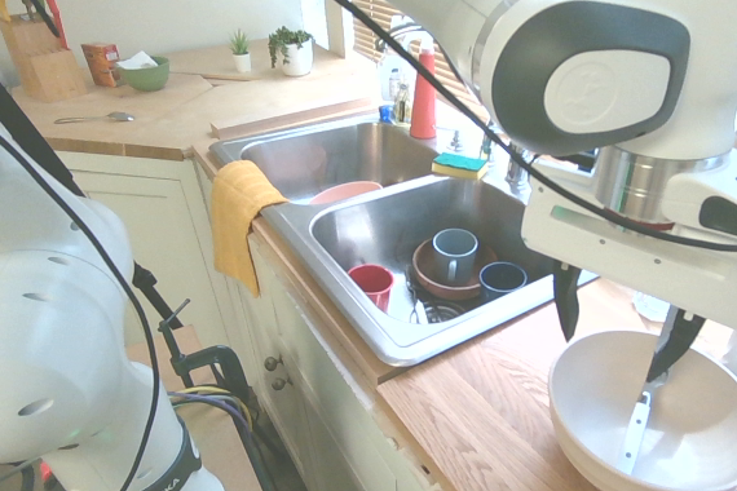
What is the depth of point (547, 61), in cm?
26.9
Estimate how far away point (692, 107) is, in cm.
30.8
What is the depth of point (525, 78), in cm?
27.7
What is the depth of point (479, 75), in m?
0.317
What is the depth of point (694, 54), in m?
0.288
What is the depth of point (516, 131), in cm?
30.1
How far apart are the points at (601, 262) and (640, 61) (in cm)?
18.9
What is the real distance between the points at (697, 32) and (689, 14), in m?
0.011
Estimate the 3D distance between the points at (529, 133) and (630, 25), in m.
0.073
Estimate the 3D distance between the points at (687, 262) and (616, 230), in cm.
5.7
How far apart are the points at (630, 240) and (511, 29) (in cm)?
19.7
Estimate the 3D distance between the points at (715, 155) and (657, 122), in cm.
6.1
